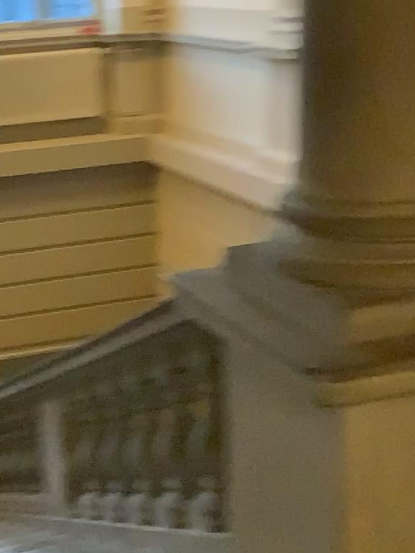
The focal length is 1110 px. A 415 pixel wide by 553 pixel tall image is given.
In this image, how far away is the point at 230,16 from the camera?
210 cm

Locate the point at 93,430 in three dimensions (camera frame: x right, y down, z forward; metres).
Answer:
(-0.40, 0.55, 3.94)

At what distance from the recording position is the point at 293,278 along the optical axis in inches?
80.0

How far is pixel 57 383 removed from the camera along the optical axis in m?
3.95

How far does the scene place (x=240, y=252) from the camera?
85.0 inches

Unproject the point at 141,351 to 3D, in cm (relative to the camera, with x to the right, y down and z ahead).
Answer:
(-20, 23, 331)

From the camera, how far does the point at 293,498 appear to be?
2079 millimetres

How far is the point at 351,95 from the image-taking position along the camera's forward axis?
1961 millimetres

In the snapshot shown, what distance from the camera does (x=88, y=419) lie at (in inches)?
156

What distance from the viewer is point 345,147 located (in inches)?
78.2

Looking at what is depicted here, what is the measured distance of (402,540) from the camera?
85.0 inches
